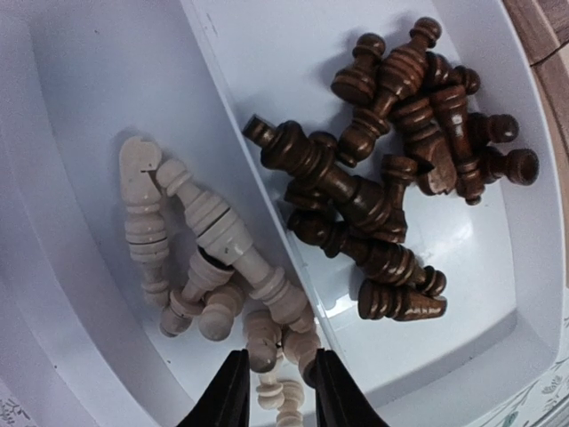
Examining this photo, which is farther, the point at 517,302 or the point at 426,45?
the point at 517,302

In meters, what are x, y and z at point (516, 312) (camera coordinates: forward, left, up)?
(0.128, -0.131, -0.058)

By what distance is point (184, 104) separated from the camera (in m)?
0.11

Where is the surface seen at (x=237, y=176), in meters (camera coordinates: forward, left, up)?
(0.111, 0.016, 0.012)

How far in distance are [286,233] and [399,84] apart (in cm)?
6.6

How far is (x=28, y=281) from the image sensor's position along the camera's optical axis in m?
0.12

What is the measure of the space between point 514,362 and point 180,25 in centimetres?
22.3

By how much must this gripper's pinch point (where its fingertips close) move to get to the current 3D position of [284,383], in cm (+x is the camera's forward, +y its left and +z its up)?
(3.0, -0.1, -2.9)

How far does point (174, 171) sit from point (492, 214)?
13.7 centimetres

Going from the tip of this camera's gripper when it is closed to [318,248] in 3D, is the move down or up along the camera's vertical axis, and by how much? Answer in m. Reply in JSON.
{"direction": "up", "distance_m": 0.036}

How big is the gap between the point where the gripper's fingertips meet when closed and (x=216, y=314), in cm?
2.8

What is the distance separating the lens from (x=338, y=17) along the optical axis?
0.335 ft

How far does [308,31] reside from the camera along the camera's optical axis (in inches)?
4.06

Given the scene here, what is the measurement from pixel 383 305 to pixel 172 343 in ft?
0.30

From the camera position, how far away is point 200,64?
0.10 m

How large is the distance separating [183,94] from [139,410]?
0.535 feet

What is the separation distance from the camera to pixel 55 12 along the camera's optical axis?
0.314 feet

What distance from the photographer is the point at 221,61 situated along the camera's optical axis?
0.10 m

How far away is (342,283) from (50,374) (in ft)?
0.56

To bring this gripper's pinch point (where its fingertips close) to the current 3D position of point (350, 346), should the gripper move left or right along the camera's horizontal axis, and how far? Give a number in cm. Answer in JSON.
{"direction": "right", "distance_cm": 3.1}

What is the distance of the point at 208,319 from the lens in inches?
3.80

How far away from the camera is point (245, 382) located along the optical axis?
0.277ft

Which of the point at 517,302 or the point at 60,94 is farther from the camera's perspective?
the point at 517,302

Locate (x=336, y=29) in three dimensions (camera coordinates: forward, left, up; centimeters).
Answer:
(10.3, -2.1, 7.0)

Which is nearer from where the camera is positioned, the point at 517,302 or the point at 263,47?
the point at 263,47
